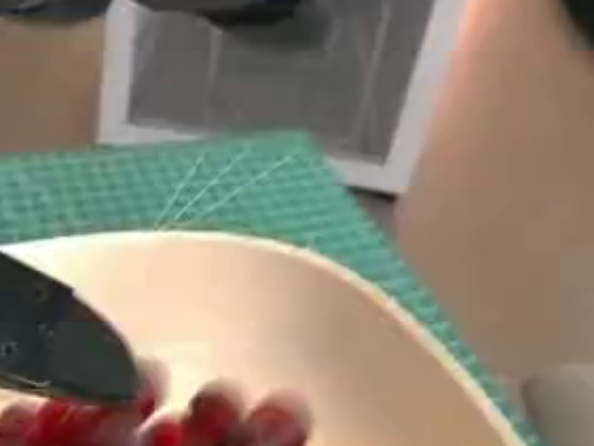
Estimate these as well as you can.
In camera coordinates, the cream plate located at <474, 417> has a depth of 28.2 cm.
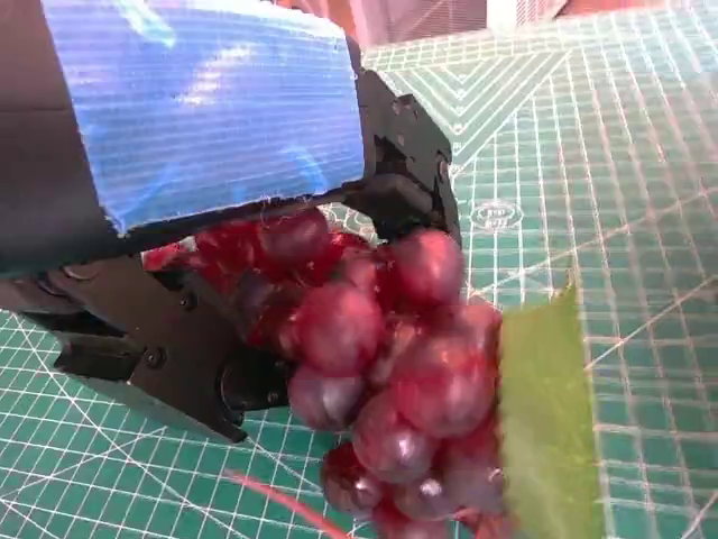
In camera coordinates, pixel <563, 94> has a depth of 23.3 cm.
